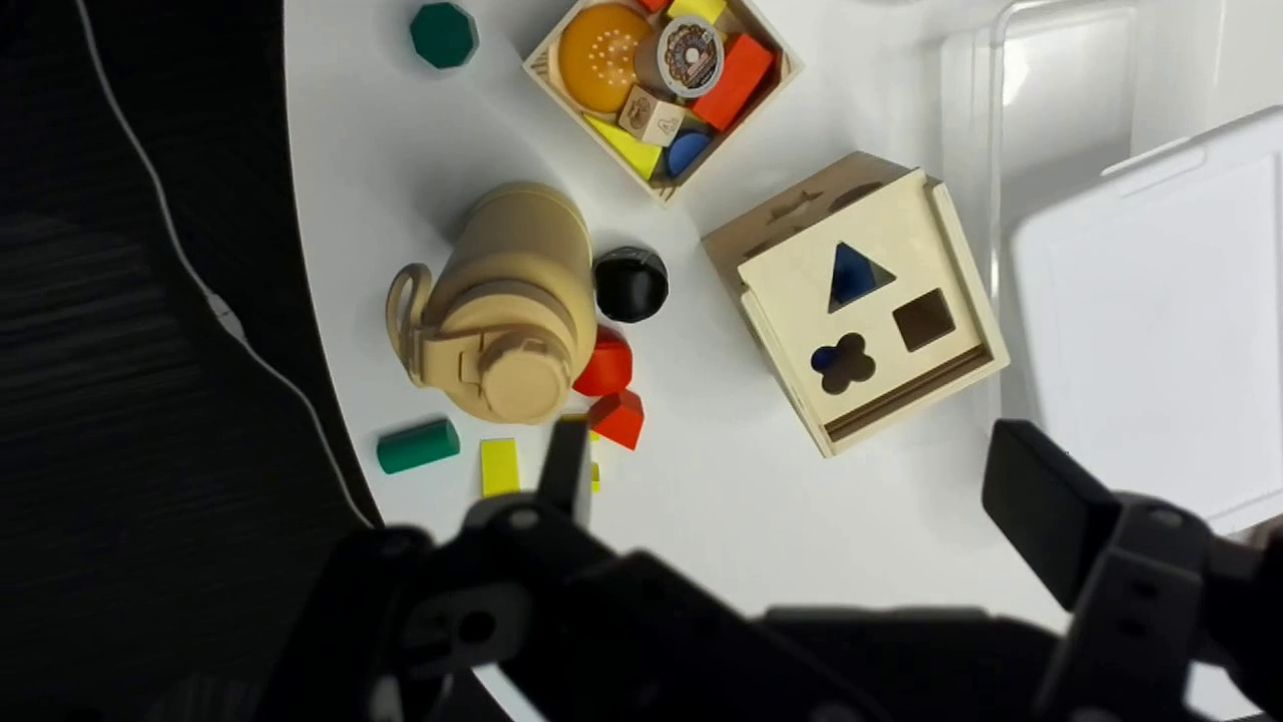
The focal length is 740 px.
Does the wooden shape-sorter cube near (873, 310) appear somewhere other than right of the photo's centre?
no
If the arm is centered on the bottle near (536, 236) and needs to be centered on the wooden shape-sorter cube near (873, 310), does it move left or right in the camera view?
right
